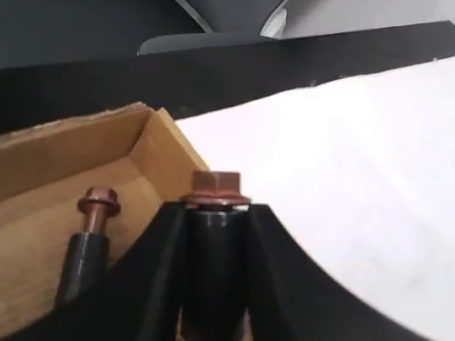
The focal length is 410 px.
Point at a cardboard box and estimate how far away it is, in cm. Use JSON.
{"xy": [13, 187], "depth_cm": 19.9}
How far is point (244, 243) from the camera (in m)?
0.108
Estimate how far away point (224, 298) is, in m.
0.101
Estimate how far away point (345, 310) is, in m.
0.068
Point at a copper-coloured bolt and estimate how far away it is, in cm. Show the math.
Location: (98, 205)
Endpoints: (94, 187), (104, 231)
Size in the image = sqrt((104 - 94)^2 + (231 - 187)^2) = 45 px
Actual size ≈ 2.2 cm
Distance = focal length * actual size / size in the image = 410 * 2.2 / 45 = 20.0 cm
